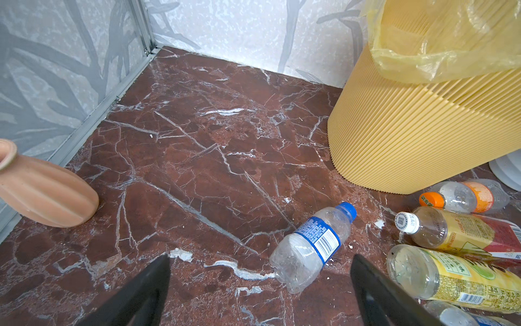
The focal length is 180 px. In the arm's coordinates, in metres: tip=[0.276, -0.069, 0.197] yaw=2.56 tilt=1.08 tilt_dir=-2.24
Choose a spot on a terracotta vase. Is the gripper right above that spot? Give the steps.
Terracotta vase: at (46, 193)
Where the gripper would land: (233, 287)
Gap right in the picture ~ -0.210 m
Gap up in the picture ~ 0.076 m
Picture right, in the arm's axes = (cos(yaw), sin(yaw)) = (cos(2.56), sin(2.56)) = (-0.836, 0.549)
Picture up, in the arm's axes = (-sin(yaw), cos(yaw)) = (-0.549, -0.836)
Move = gap right * picture right + gap up * picture up = -0.210 * (-0.836, 0.549) + 0.076 * (-0.549, -0.836) = (0.134, -0.179) m
New position = tip + move = (0.276, -0.069) + (0.134, -0.179) = (0.410, -0.248) m
Distance to move = sqrt(0.134**2 + (-0.179)**2) = 0.224 m
Lined up (within 0.02 m)? 0.224 >= 0.02, so no
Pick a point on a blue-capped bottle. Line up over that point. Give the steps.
Blue-capped bottle: at (301, 255)
Where the gripper would land: (233, 287)
Gap right in the picture ~ 0.078 m
Gap up in the picture ~ 0.030 m
Picture right, in the arm's axes = (cos(yaw), sin(yaw)) = (cos(2.56), sin(2.56)) = (-0.836, 0.549)
Picture up, in the arm's axes = (-sin(yaw), cos(yaw)) = (-0.549, -0.836)
Move = gap right * picture right + gap up * picture up = 0.078 * (-0.836, 0.549) + 0.030 * (-0.549, -0.836) = (-0.082, 0.018) m
New position = tip + move = (0.276, -0.069) + (-0.082, 0.018) = (0.194, -0.051) m
Distance to move = sqrt((-0.082)**2 + 0.018**2) = 0.084 m
Lined up before the move (within 0.02 m)? 0.084 >= 0.02, so no
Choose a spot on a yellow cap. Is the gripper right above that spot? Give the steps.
Yellow cap: at (433, 199)
Where the gripper would land: (233, 287)
Gap right in the picture ~ 0.340 m
Gap up in the picture ~ 0.120 m
Picture right, in the arm's axes = (cos(yaw), sin(yaw)) = (cos(2.56), sin(2.56)) = (-0.836, 0.549)
Picture up, in the arm's axes = (-sin(yaw), cos(yaw)) = (-0.549, -0.836)
Move = gap right * picture right + gap up * picture up = 0.340 * (-0.836, 0.549) + 0.120 * (-0.549, -0.836) = (-0.350, 0.086) m
New position = tip + move = (0.276, -0.069) + (-0.350, 0.086) = (-0.074, 0.017) m
Distance to move = sqrt((-0.350)**2 + 0.086**2) = 0.360 m
Lined up (within 0.02 m)? 0.360 >= 0.02, so no
